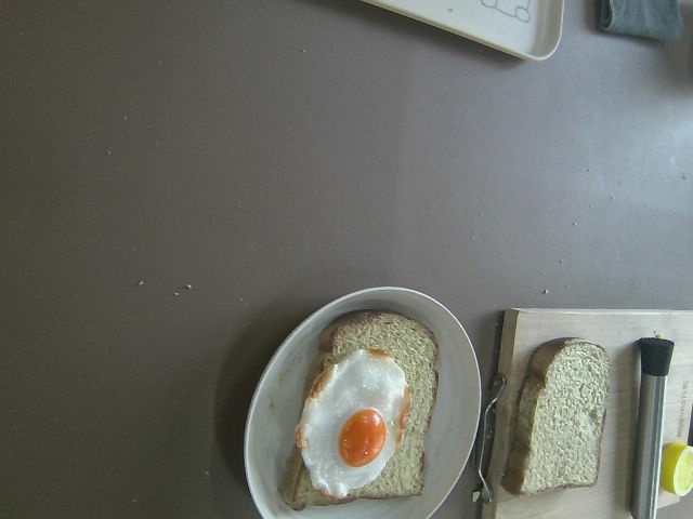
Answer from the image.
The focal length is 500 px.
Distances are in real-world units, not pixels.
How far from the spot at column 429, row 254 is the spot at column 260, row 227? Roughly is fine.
15 centimetres.
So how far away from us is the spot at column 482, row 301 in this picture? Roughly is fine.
44 centimetres.
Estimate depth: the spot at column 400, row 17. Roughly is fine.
38 centimetres.
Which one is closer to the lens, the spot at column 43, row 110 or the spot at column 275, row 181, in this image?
The spot at column 43, row 110.
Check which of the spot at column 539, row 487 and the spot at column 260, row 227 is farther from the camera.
The spot at column 539, row 487.
